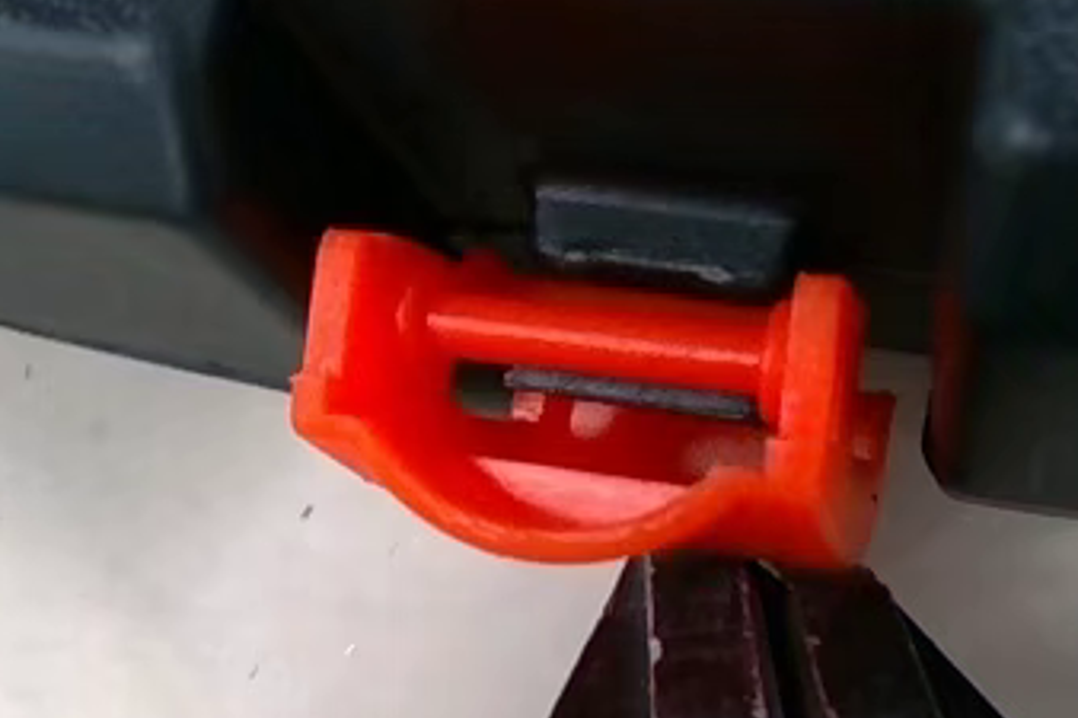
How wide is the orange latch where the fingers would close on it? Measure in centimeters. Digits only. 1.6
